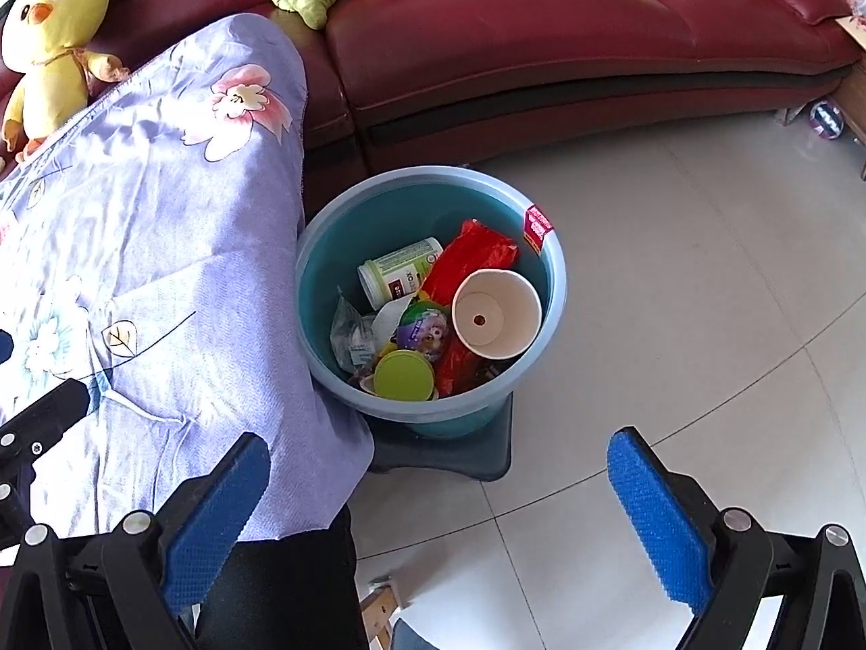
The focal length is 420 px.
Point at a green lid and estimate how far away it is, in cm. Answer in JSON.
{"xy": [402, 376], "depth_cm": 36.2}
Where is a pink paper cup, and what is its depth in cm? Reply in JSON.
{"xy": [496, 312], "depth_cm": 33.0}
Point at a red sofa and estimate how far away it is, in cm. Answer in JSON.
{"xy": [580, 32], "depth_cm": 57.2}
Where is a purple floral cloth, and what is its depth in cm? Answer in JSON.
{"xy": [128, 235], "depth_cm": 30.1}
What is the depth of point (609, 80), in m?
0.661
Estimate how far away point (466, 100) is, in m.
0.638
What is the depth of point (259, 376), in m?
0.229
